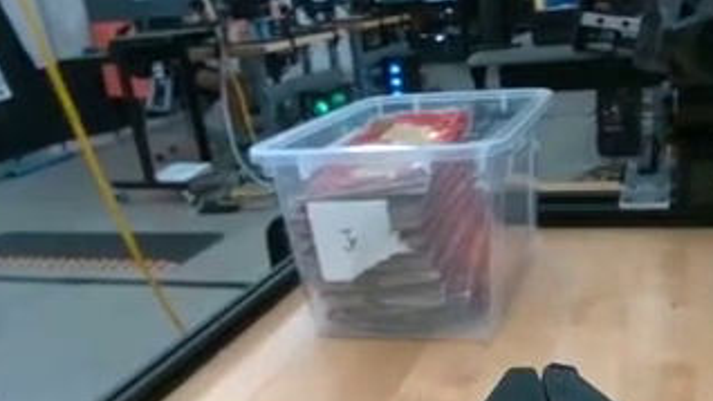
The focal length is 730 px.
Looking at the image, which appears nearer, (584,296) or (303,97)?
(584,296)

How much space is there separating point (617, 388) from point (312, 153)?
0.250 meters

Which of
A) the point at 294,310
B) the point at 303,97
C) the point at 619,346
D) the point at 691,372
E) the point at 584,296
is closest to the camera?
the point at 691,372

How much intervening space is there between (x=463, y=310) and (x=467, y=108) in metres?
0.237

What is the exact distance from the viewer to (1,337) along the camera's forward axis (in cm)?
296.3

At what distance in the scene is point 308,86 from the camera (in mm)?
4943

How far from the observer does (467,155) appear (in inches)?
17.95

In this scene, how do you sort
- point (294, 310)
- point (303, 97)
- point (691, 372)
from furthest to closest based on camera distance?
point (303, 97), point (294, 310), point (691, 372)

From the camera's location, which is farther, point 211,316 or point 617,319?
point 211,316

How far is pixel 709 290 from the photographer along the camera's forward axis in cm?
53.9

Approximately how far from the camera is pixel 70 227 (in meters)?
4.391

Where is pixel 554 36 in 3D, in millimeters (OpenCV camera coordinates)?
(306, -251, 1111)

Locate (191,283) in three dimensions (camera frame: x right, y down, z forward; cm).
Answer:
(-68.4, 36.2, 323.5)

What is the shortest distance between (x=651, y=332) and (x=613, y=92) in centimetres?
66.1

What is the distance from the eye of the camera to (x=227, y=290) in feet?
10.199

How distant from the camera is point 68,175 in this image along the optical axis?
5.683 m

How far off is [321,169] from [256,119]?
4.399 m

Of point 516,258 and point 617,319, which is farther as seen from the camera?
point 516,258

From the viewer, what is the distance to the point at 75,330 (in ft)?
9.592

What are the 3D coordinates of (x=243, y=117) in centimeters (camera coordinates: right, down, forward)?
(-68.2, -50.8, 484.8)

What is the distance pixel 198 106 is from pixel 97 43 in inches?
25.02

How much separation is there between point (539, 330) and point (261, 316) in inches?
9.23

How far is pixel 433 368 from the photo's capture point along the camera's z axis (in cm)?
49.0
